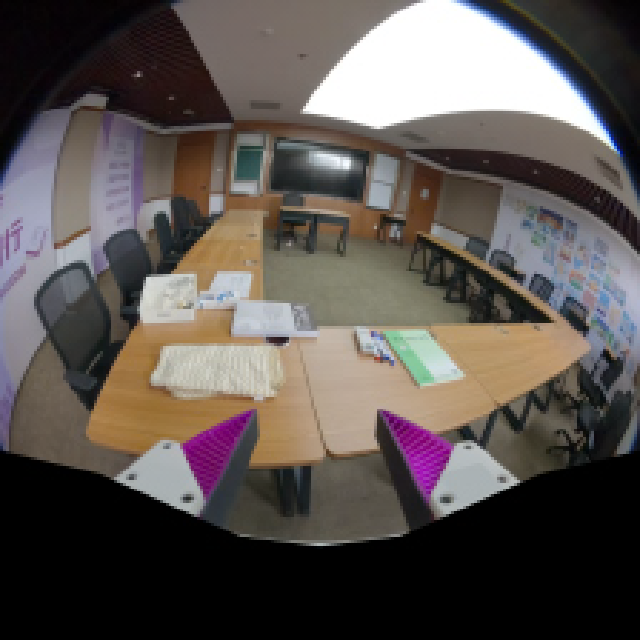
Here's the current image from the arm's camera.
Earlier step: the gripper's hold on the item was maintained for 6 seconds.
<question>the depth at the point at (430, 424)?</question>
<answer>1.9 feet</answer>
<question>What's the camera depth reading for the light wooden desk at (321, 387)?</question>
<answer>2.1 feet</answer>
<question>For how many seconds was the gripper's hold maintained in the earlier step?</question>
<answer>6 seconds.</answer>
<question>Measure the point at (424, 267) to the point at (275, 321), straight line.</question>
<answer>14.6 feet</answer>
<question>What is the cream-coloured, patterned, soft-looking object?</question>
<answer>It is a folded piece of cloth.</answer>
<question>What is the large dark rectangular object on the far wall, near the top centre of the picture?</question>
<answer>It is a large dark display screen or board.</answer>
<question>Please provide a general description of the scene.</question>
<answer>The photo shows a meeting room with wooden tables arranged around an open carpeted area and dark office chairs along the sides. Several items rest on the nearest tables, including a folded cloth and some printed materials. Two gripper fingers with purple inner surfaces are visible at the bottom.</answer>
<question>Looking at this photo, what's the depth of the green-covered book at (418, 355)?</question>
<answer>2.7 feet</answer>
